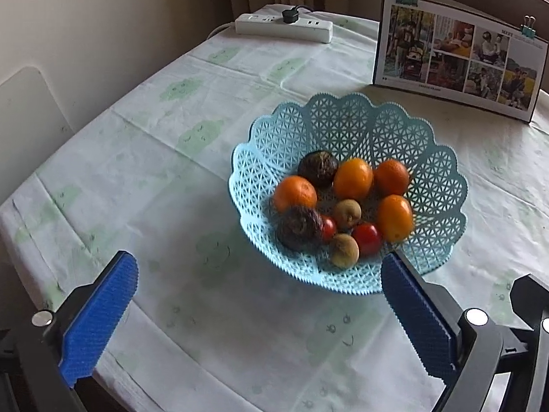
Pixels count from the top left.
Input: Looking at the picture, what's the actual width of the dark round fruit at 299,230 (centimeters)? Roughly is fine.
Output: 4
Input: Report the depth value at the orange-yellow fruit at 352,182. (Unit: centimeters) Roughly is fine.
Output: 27
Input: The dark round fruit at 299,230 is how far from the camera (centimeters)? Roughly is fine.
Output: 24
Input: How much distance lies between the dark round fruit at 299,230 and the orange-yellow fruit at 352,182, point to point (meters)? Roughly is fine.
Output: 0.07
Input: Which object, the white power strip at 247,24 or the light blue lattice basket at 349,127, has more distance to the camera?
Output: white power strip
